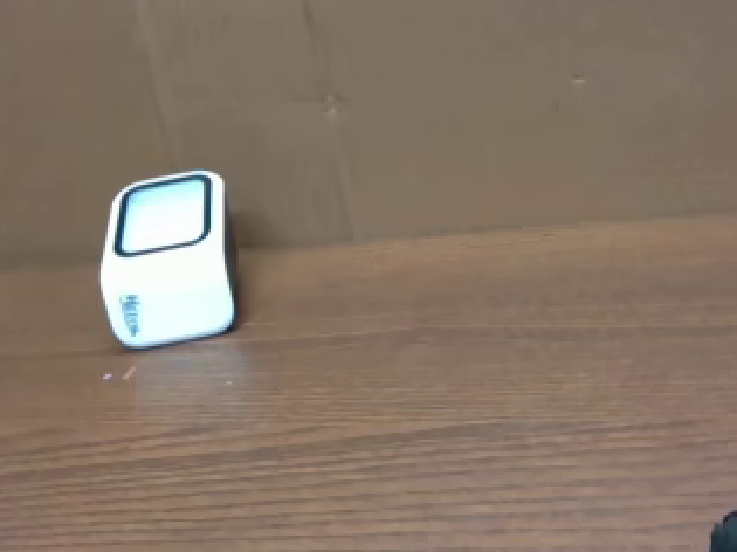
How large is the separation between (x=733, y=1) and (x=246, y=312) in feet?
1.316

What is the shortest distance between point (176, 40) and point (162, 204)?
0.465 ft

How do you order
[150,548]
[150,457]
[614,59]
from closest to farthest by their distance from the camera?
[150,548] < [150,457] < [614,59]

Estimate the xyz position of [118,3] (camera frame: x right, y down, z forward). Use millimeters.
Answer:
(-202, -219, 601)

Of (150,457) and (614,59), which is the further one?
(614,59)

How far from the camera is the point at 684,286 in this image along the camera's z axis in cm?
49.5

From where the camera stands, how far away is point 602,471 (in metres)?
0.360

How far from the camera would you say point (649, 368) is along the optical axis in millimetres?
424

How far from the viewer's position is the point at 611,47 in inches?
21.28

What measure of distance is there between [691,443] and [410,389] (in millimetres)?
152

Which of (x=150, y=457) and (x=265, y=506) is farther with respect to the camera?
(x=150, y=457)

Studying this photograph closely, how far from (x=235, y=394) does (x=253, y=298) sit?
131 mm

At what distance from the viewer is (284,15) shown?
57.8 cm

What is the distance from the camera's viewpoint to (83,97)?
64.8 cm

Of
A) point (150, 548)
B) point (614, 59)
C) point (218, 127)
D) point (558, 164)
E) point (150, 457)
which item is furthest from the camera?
point (218, 127)

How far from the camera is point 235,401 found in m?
0.463

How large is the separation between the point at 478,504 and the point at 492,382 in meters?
0.097

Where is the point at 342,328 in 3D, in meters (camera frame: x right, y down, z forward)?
(-0.018, 0.036, 0.522)

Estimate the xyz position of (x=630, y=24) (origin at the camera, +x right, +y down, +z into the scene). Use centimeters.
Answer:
(18.2, -17.5, 53.1)

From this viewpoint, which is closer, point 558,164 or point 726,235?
point 726,235

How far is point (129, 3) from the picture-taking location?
599mm

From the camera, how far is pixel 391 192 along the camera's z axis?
2.060 feet

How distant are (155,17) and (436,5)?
226 mm
